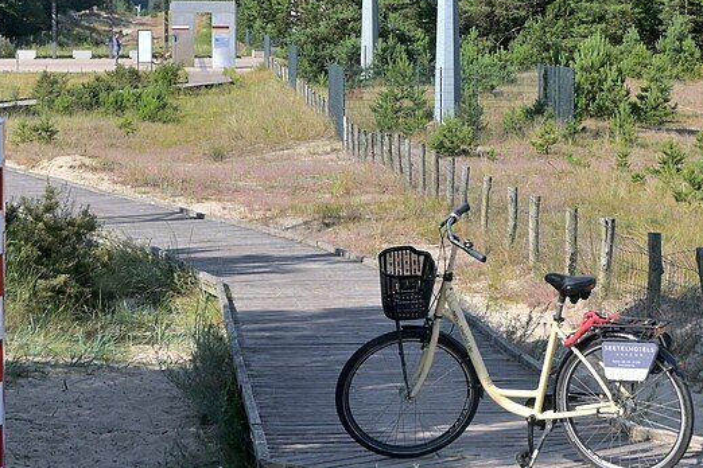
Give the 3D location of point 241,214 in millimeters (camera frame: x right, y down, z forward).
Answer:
(-1775, -323, 24626)

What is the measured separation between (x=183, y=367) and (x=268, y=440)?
348 cm

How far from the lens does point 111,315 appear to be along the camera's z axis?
15.6 m

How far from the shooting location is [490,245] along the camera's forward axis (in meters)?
18.1

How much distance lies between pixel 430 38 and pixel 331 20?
14.6ft

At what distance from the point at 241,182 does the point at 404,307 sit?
21.1 m

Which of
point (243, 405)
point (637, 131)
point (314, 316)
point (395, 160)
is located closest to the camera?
point (243, 405)

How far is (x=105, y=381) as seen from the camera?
41.7 feet

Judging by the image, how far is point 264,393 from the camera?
1023 centimetres

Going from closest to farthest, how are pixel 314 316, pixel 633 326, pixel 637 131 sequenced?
pixel 633 326 < pixel 314 316 < pixel 637 131

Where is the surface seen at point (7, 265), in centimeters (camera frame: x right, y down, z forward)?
(-344, 31, 1543)

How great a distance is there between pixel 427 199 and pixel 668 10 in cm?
4371

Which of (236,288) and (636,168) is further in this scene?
(636,168)

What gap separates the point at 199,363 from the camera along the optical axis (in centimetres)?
1189

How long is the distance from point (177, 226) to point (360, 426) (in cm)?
1406

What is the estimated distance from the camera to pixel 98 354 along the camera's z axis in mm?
13502

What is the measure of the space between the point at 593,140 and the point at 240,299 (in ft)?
72.1

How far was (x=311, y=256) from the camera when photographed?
18.0 metres

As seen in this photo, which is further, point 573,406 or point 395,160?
point 395,160

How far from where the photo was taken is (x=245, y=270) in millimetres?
16818

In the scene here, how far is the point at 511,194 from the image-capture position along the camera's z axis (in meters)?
17.9

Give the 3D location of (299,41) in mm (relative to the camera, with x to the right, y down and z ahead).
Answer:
(-2038, -7576, 58922)

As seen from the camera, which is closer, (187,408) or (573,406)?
(573,406)
